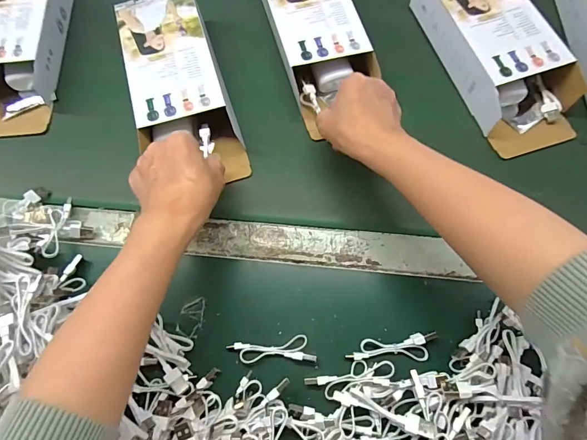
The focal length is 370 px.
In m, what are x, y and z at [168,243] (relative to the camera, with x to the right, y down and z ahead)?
(-0.093, 0.017, 0.273)

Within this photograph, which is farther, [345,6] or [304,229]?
[345,6]

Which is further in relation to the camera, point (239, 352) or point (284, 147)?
point (284, 147)

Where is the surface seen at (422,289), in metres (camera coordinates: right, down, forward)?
(0.126, 0.069, 0.364)

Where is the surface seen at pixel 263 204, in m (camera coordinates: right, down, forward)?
(-0.034, -0.017, 0.414)

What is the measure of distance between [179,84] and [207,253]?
18.9cm

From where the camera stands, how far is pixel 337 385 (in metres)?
0.328

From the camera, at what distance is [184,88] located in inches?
16.05

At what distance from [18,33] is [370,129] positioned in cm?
43.7

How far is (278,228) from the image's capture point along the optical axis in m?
0.397

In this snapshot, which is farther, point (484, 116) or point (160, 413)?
point (484, 116)

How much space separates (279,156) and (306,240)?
11.1cm

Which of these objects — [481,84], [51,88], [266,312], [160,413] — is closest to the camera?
[160,413]

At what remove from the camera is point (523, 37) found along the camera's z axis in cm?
41.6

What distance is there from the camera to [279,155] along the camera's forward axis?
1.434ft

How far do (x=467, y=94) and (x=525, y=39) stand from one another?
0.080m

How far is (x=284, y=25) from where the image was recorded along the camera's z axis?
17.09 inches

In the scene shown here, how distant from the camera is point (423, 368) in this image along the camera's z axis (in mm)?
335

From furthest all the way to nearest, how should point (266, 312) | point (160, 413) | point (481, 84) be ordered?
point (481, 84)
point (266, 312)
point (160, 413)

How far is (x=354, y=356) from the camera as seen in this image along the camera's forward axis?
337mm

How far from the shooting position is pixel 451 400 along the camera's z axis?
0.314 metres

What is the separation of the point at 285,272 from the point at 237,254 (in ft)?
0.180

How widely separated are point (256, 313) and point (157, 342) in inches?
3.70
